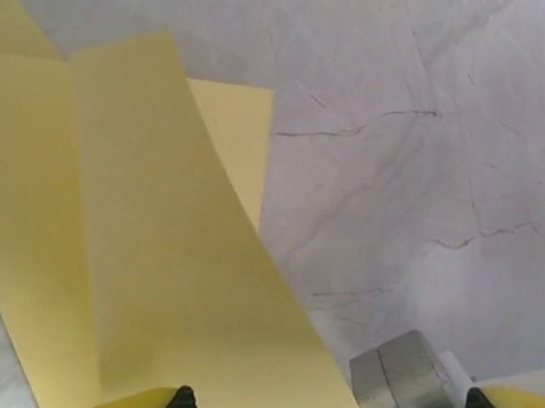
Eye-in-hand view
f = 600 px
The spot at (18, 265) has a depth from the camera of 128 mm.
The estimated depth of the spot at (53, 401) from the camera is 137 mm.
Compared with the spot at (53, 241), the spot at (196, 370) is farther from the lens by 23 mm.
